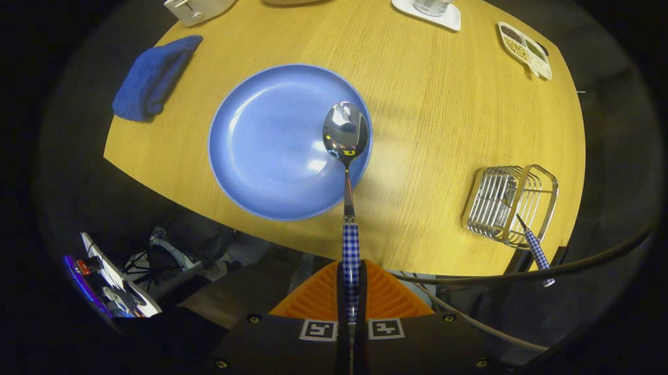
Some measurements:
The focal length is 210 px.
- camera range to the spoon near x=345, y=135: 189 millimeters
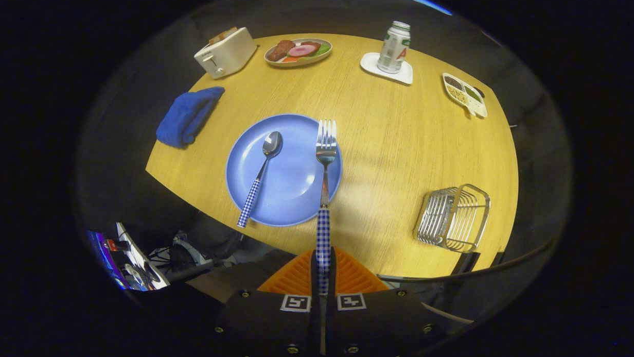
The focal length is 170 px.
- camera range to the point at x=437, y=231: 173 millimeters
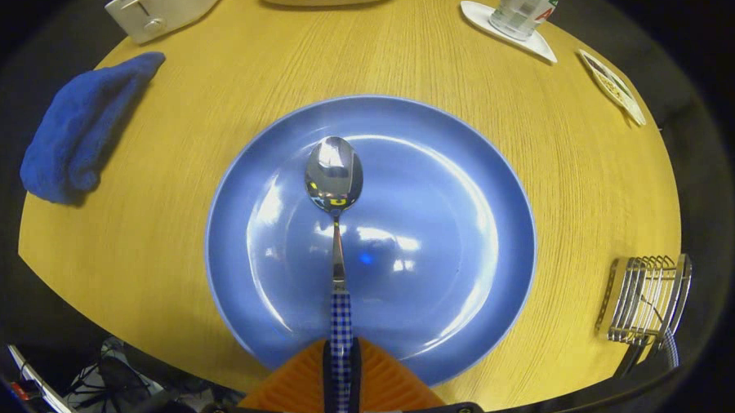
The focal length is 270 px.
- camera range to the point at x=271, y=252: 157 millimeters
